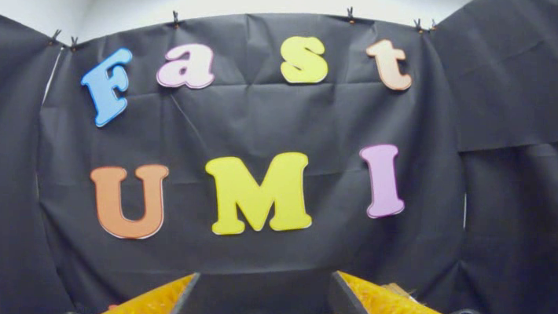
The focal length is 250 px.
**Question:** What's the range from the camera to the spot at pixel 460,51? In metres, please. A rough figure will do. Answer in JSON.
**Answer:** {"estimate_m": 0.78}

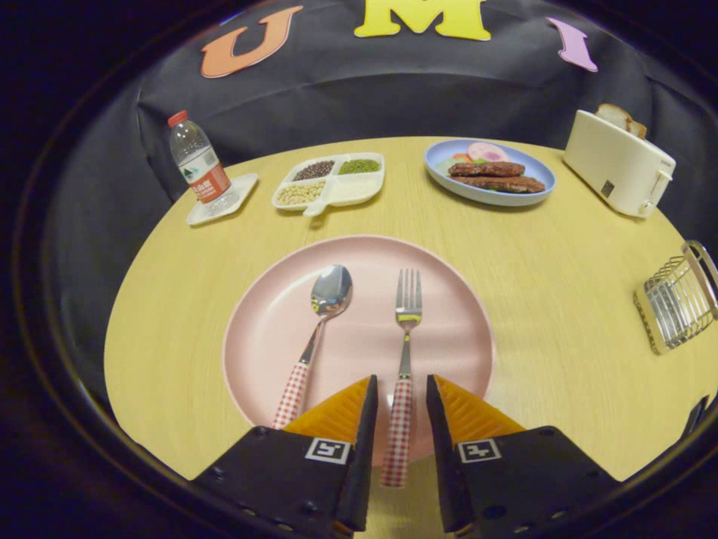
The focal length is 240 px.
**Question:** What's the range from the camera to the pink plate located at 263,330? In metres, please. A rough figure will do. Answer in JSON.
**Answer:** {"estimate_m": 0.20}

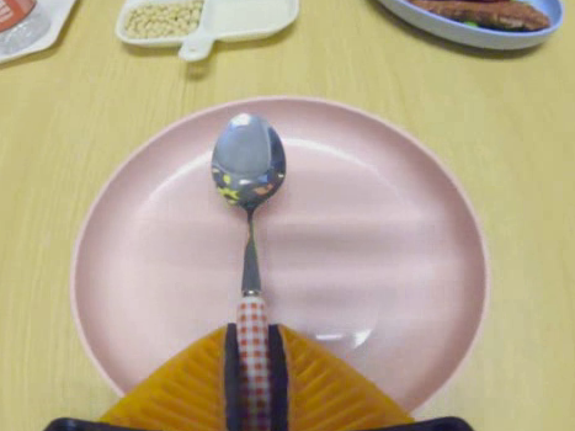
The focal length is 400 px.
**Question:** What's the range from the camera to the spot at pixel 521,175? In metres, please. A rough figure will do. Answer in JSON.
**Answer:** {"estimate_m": 0.23}

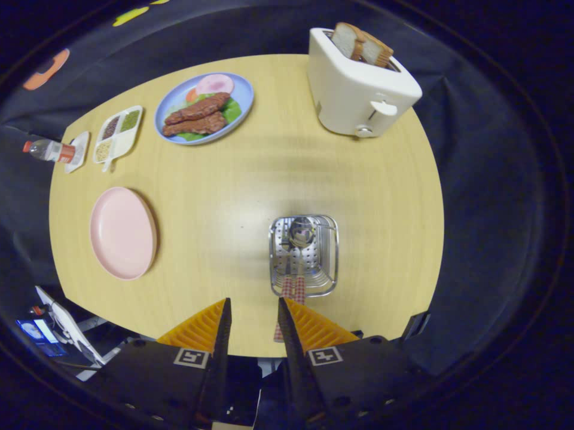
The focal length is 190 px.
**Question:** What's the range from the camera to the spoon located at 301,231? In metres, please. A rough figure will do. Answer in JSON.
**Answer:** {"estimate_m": 0.29}

